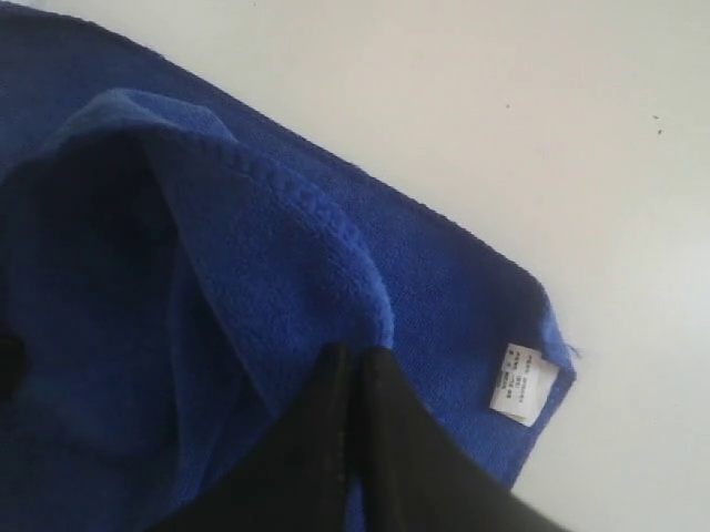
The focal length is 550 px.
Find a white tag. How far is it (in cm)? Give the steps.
Position in the image: (526, 377)
Edge pixels: (509, 416), (536, 351)
Size in pixels = √((536 - 509)² + (416 - 351)²) = 70 px
Physical size ≈ 2.6 cm
Distance from the camera = focal length · physical size / size in pixels = 550 · 2.6 / 70 = 20.4 cm
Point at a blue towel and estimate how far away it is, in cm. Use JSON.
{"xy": [144, 244], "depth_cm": 20.1}
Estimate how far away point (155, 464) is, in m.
0.186
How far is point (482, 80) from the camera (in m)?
0.235
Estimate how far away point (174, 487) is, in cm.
17.8
